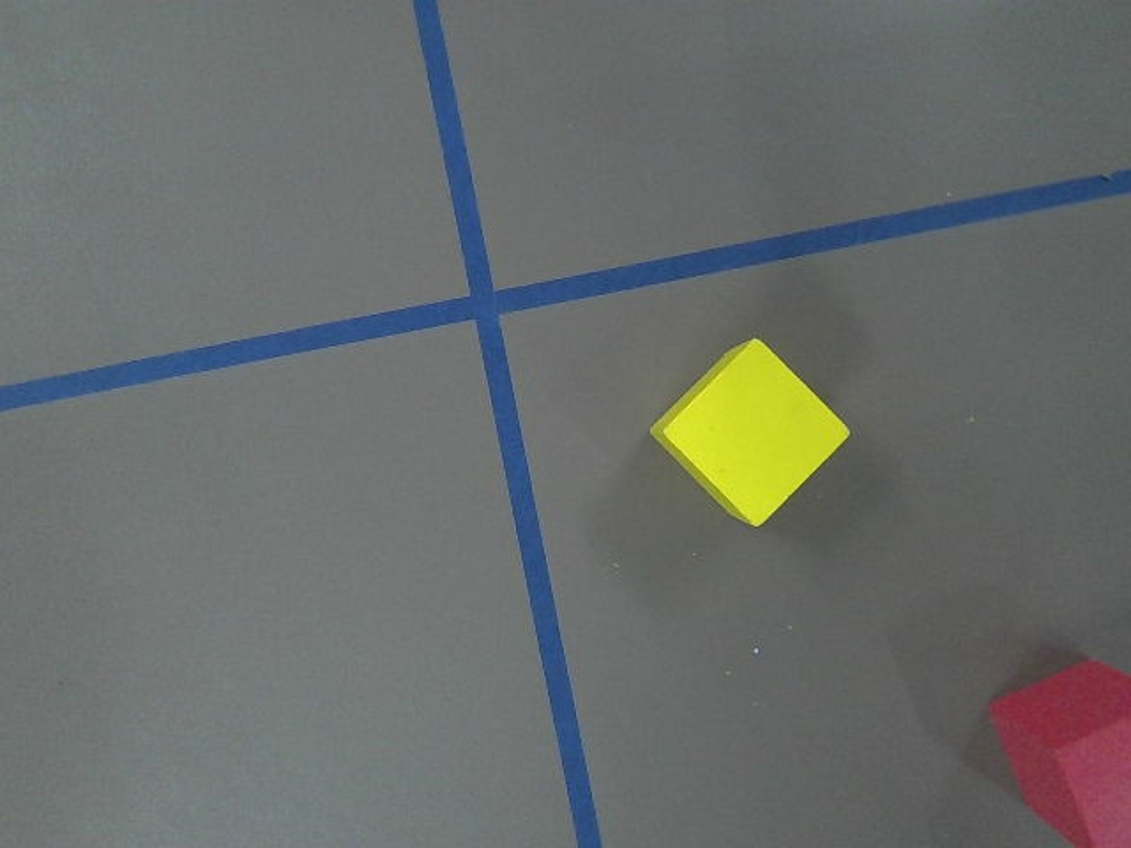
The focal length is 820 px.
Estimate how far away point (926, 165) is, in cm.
34.4
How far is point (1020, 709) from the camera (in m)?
0.334
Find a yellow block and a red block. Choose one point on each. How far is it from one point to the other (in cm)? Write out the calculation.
Yellow block: pixel (751, 431), depth ≈ 29.5 cm
Red block: pixel (1066, 725), depth ≈ 31.0 cm
Offset in the image plane ≈ 16.6 cm
Depth offset = 31.0 − 29.5 = 1.5 cm
Straight-line distance = √(offset in the image plane² + depth offset²) = √(16.6² + 1.5²) = 16.7 cm
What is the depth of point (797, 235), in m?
0.344
